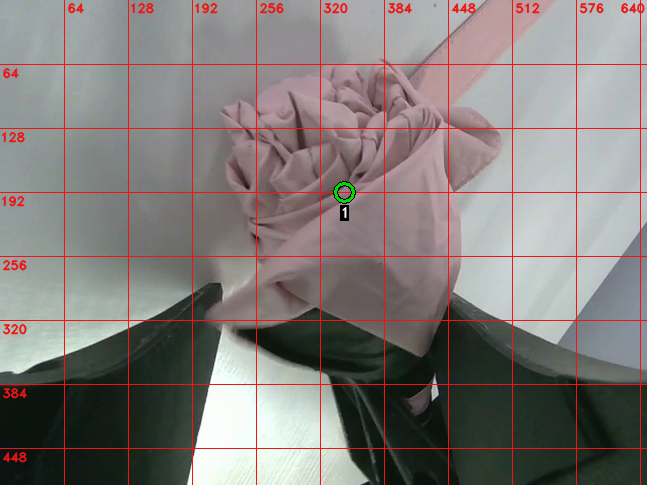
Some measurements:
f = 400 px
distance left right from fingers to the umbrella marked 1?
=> Right: 6 mm
